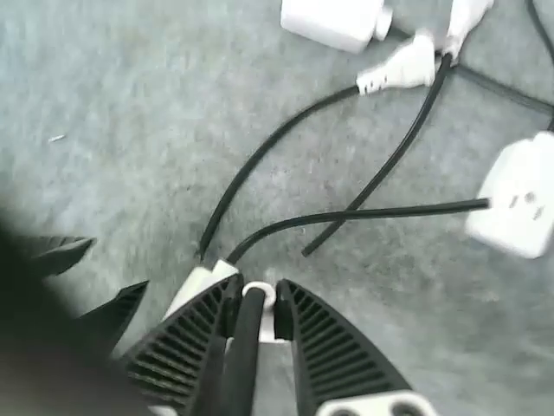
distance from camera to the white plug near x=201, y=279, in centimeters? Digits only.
19.6
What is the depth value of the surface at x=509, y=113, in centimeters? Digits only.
20.2
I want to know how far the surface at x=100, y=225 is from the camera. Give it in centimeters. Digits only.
21.8
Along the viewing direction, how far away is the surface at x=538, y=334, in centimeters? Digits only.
18.6
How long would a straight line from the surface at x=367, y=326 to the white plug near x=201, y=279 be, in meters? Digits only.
0.086
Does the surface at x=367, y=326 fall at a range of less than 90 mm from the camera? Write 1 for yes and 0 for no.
0
